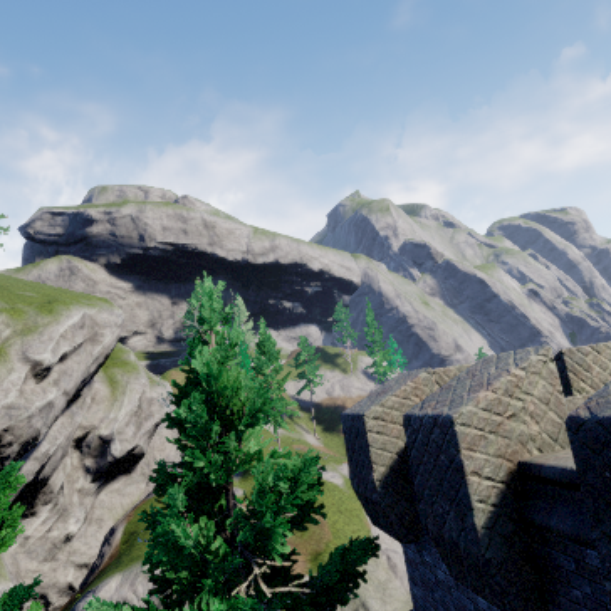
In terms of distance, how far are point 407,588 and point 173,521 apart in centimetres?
4505

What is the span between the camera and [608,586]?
3.37 m

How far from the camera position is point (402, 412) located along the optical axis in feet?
26.8

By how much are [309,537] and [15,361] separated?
94.0 ft

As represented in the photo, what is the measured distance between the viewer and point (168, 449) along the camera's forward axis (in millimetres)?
60238

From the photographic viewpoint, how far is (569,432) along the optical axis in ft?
11.5

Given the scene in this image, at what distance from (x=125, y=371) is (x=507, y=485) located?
55.3m

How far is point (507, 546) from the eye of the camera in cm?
502

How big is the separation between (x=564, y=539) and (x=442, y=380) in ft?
21.4

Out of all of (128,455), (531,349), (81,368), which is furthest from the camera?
(128,455)

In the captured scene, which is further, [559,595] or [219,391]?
[219,391]

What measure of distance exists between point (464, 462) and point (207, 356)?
4755 mm

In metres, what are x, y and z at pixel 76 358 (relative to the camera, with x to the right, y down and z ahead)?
(-17.93, 3.97, 42.61)

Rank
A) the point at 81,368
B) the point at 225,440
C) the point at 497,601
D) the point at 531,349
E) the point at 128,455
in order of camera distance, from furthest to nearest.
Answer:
the point at 128,455 > the point at 81,368 > the point at 225,440 > the point at 531,349 > the point at 497,601

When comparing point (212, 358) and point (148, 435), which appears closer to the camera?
point (212, 358)

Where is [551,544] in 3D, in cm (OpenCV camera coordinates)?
(208, 201, 479)

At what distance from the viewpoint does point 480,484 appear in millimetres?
5079

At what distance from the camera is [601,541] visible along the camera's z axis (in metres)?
3.36

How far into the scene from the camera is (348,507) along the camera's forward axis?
53.1 meters

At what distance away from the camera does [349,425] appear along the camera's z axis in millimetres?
8792

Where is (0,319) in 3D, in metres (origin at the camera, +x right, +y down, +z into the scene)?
(-22.10, 0.90, 39.26)

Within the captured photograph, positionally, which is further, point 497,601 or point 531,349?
point 531,349

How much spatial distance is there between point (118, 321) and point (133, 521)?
17.6 m
